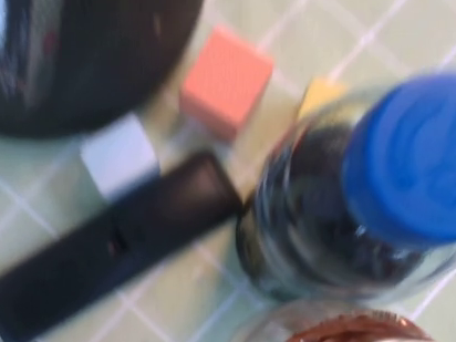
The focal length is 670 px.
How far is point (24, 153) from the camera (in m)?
0.36
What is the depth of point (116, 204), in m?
0.35
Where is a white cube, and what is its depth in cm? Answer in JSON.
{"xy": [120, 155], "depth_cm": 33.0}
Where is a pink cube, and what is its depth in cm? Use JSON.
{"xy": [224, 82], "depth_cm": 33.0}
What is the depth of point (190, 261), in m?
0.36
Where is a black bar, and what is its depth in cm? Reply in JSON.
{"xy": [112, 244], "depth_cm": 34.8}
